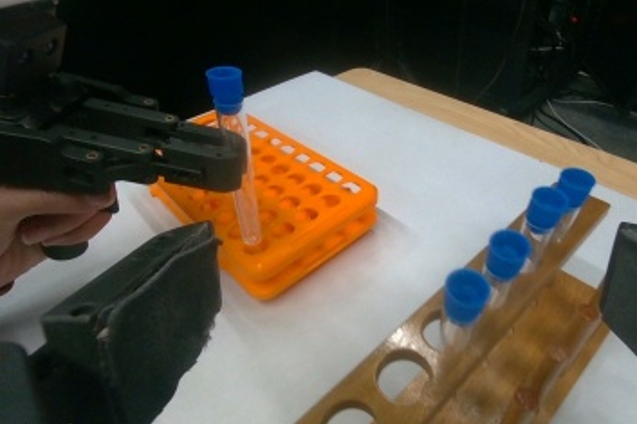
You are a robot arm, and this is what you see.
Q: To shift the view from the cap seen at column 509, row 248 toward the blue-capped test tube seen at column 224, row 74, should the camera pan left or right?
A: left
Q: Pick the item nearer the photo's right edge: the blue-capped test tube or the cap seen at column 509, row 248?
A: the cap
